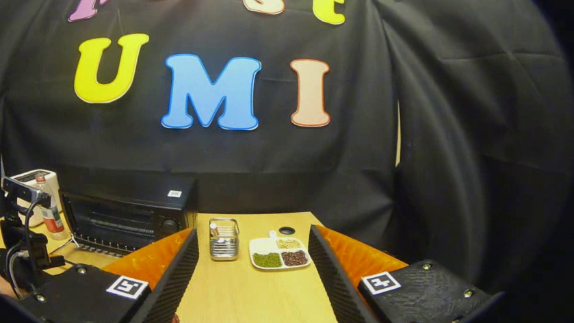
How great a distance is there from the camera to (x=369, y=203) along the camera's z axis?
2.950 ft

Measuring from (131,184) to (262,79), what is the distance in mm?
585

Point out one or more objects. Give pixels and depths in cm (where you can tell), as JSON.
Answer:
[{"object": "wire holder", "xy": [222, 238]}, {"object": "seed dish", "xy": [279, 252], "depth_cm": 51.7}]

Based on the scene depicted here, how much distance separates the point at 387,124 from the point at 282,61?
0.540m

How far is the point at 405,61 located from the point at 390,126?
0.350 metres

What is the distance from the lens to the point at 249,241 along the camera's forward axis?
584 millimetres

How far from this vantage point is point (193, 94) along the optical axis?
66.4 centimetres

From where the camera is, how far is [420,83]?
76.1 cm

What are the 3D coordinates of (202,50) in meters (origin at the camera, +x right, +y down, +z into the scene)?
(-0.288, -0.445, 0.643)

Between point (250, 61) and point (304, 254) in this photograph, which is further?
point (250, 61)

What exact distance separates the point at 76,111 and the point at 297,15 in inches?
40.12

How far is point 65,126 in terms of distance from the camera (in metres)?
0.508

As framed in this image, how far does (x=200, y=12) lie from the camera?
604 millimetres

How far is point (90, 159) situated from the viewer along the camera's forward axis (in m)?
0.577

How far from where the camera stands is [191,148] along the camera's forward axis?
0.696 m

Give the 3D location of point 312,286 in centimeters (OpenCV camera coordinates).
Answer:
(6.9, 30.9, 40.5)
